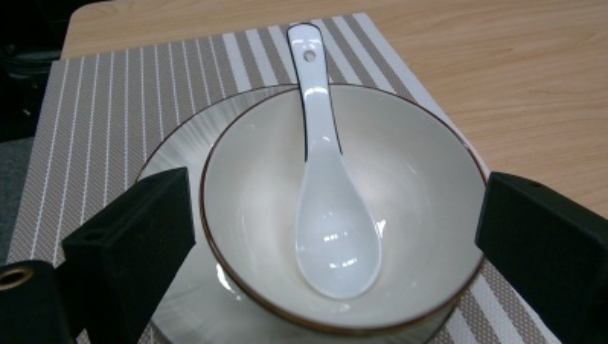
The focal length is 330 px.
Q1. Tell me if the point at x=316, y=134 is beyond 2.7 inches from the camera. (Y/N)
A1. Y

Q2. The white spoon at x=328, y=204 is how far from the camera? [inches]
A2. 6.4 inches

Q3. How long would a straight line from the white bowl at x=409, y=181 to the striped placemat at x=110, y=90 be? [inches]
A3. 9.9 inches

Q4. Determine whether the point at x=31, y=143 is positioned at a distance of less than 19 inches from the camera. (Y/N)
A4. N

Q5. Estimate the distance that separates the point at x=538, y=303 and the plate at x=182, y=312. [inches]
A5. 5.5 inches

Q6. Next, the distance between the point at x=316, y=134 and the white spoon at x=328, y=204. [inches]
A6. 1.4 inches

